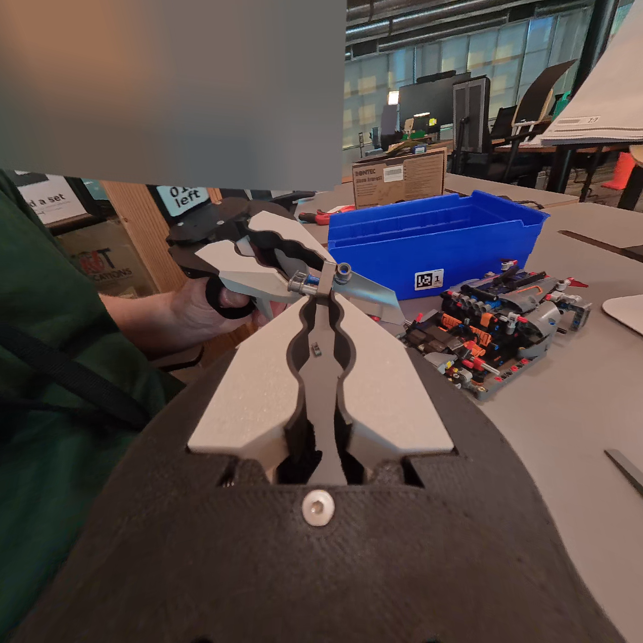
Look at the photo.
What's the camera depth reading for the blue bin at (435, 236)? [cm] Just the number.
Answer: 35.4
Estimate the distance between the camera and the small sub-assy at (325, 282). [cm] Just the number.
Answer: 14.6
What distance is the spot at pixel (106, 249) from the camera at? [cm] Just the number.
Answer: 226.8
what depth is the spot at pixel (195, 384) at
[cm] Just the number.
Answer: 7.9
Estimate depth: the spot at pixel (485, 320). [cm] Just the number.
Answer: 27.9
Range to the spot at pixel (23, 380)? [cm] Just the number.
Answer: 15.6
